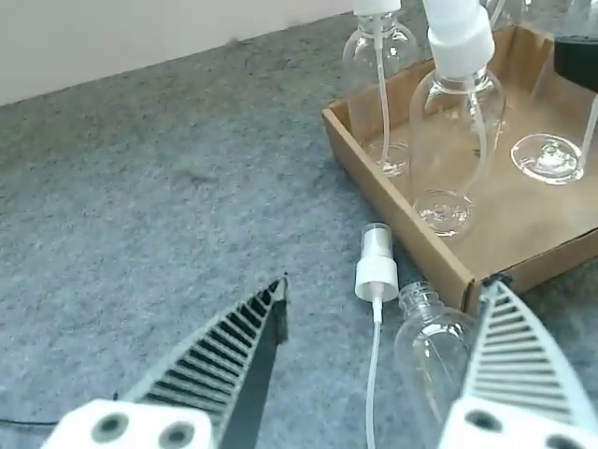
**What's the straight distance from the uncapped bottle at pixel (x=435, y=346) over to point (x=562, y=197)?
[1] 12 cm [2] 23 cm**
1

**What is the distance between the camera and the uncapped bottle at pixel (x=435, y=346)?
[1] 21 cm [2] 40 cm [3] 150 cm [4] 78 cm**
1

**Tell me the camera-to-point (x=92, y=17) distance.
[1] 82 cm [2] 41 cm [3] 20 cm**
2

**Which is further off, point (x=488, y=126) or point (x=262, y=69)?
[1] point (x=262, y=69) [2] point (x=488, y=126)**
1

